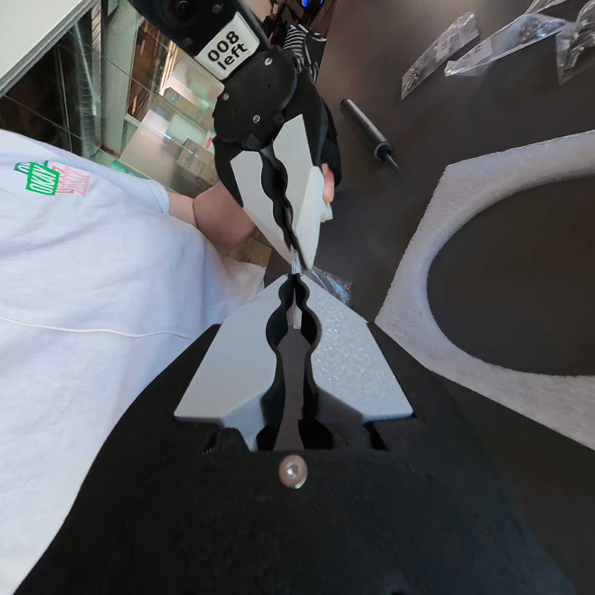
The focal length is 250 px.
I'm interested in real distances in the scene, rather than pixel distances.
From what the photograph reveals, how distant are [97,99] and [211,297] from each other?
16.668 feet

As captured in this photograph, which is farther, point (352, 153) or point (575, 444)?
point (352, 153)

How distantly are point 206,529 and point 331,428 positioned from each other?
40 millimetres

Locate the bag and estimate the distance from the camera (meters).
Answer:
(333, 284), 0.180 meters

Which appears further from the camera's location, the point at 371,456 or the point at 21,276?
the point at 21,276

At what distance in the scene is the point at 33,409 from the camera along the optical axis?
0.552 feet

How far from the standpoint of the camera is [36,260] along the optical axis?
7.85 inches

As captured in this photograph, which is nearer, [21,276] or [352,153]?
[21,276]

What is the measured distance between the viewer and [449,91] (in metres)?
0.19

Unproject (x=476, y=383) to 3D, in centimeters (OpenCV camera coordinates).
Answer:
(7.1, 3.4, 10.0)

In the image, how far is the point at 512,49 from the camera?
0.15 m

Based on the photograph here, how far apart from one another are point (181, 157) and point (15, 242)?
290.1cm

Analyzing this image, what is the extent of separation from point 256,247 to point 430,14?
1528 millimetres

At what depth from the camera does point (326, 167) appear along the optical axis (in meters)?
0.20

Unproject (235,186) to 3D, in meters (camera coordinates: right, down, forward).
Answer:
(-0.046, -0.082, 0.184)

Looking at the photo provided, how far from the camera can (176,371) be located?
77 mm

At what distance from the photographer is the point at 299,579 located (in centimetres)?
3.8

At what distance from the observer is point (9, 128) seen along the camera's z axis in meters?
3.13
